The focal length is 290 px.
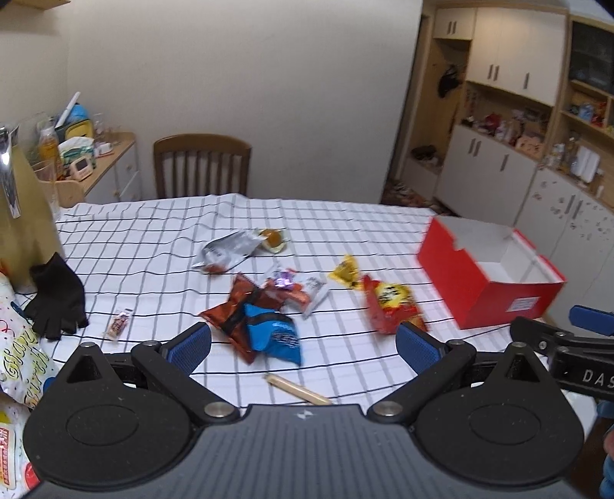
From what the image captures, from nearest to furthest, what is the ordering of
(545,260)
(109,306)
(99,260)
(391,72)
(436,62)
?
1. (109,306)
2. (99,260)
3. (545,260)
4. (391,72)
5. (436,62)

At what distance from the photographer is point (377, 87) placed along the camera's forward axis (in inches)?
47.13

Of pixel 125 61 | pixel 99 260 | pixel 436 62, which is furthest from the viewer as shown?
pixel 436 62

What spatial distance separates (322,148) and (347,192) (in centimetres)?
29.4

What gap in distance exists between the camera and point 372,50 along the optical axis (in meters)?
1.075

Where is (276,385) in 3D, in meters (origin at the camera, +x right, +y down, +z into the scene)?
(-0.034, 0.152, 0.315)

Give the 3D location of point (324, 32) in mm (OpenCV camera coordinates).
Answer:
(90, -989, 983)

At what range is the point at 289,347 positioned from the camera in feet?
1.103

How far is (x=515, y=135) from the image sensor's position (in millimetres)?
1880

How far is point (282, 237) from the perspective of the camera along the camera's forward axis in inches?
21.36

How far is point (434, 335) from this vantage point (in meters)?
0.411

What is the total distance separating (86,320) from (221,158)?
985mm

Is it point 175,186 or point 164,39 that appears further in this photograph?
point 175,186

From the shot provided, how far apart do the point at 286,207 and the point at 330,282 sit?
0.275m

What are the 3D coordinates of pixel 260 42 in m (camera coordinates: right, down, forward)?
(-0.185, -0.898, 0.953)

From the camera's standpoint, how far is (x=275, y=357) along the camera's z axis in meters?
0.349

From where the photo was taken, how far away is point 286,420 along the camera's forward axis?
0.184ft

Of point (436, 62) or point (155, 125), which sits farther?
point (436, 62)

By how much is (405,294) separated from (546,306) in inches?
14.83

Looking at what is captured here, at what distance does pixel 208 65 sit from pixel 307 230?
0.905 metres

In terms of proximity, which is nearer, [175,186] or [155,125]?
[155,125]

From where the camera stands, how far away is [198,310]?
1.271 ft

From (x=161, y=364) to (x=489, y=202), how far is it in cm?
254.9
